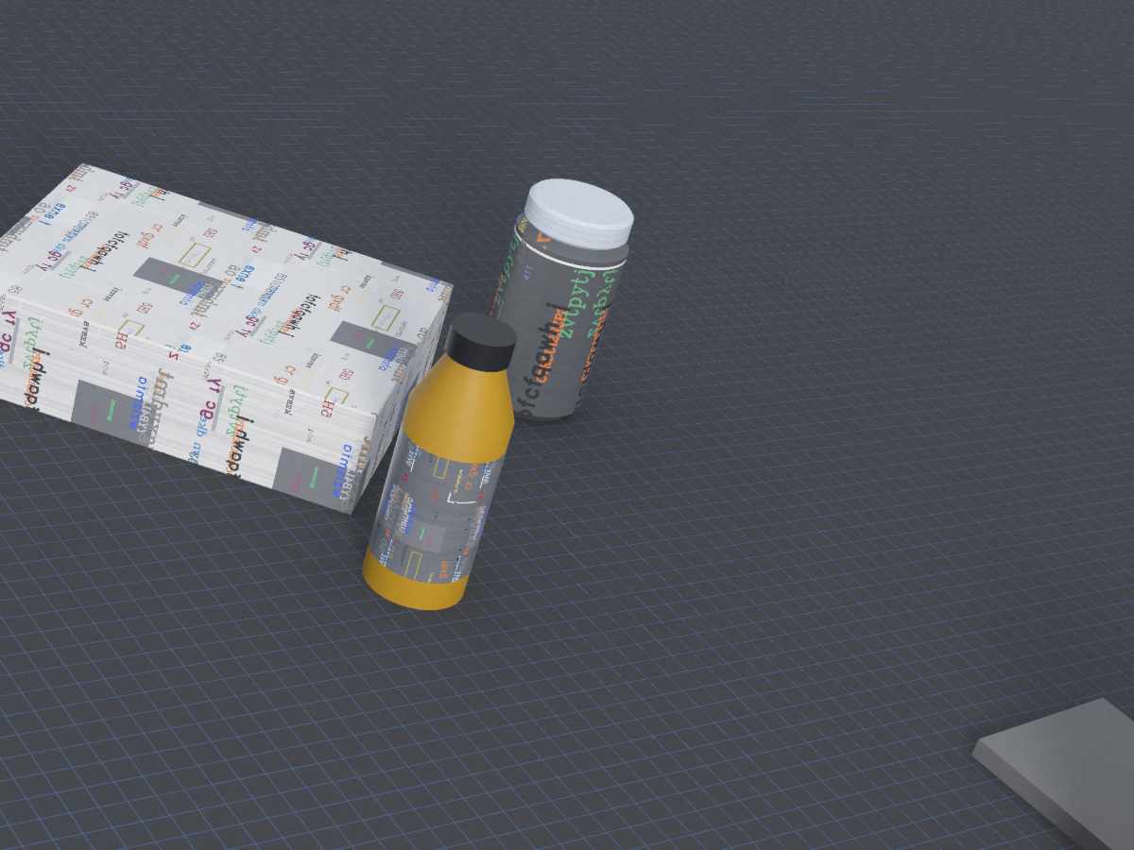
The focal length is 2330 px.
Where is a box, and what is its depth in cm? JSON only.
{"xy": [212, 335], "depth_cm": 112.6}
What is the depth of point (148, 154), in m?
1.429
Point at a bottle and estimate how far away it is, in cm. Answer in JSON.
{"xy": [444, 469], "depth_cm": 103.7}
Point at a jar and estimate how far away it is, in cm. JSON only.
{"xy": [559, 292], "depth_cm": 121.9}
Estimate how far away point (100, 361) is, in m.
1.114
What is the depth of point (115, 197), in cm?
123.0
